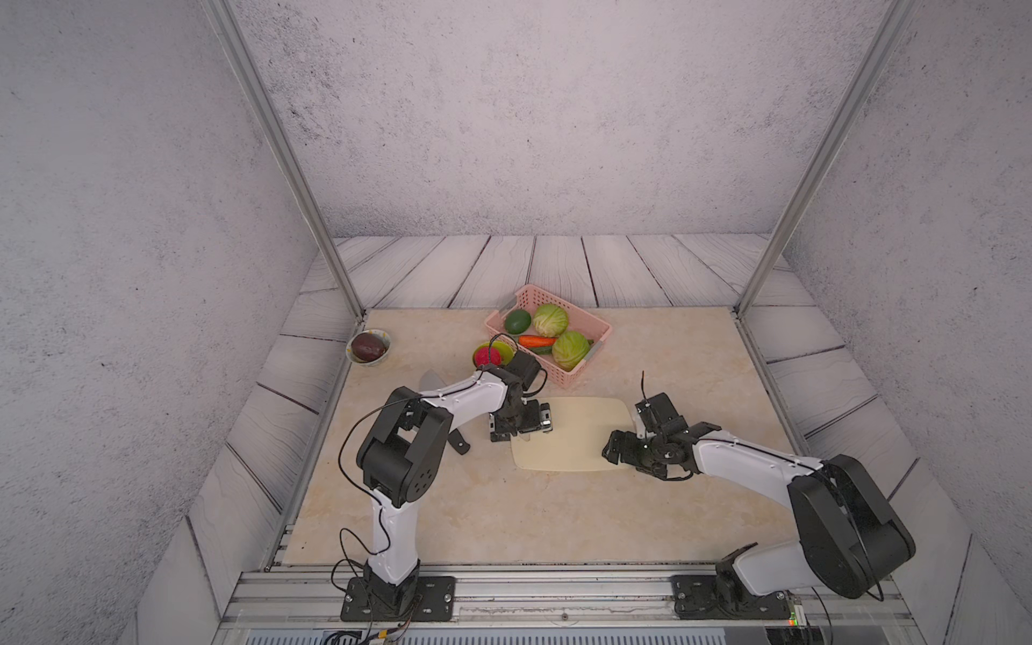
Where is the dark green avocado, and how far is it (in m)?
(517, 321), 1.150 m
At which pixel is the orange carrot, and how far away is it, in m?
(527, 341), 1.120 m
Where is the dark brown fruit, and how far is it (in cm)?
(366, 346), 106.5 cm
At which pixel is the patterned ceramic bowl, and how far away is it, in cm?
(384, 335), 111.8 cm
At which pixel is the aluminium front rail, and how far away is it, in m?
(564, 600), 0.756 m
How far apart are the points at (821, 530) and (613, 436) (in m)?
0.42
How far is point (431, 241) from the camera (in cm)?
109.2
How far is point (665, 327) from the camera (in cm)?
119.3
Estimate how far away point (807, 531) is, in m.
0.46
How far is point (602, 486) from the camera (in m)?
0.89
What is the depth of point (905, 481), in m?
0.74
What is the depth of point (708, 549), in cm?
80.6
